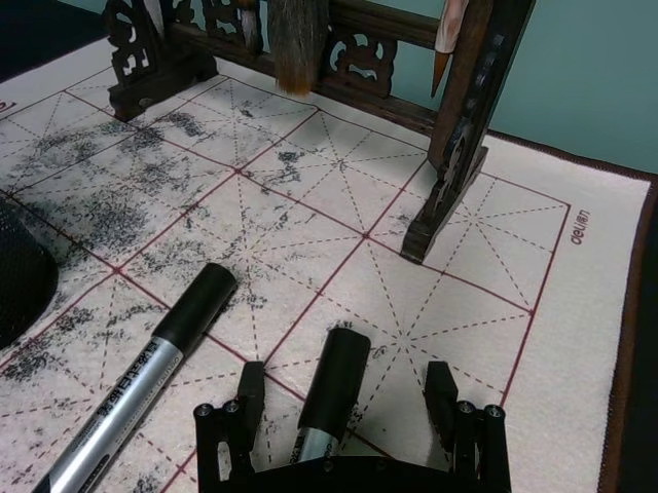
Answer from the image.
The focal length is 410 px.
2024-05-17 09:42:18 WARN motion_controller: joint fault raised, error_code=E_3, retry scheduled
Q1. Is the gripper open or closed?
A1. Open

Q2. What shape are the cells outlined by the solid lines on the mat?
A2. Square

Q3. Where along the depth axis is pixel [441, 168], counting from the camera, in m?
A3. 0.194

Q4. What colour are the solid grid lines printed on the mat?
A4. Dark red

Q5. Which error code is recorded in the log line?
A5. E_3

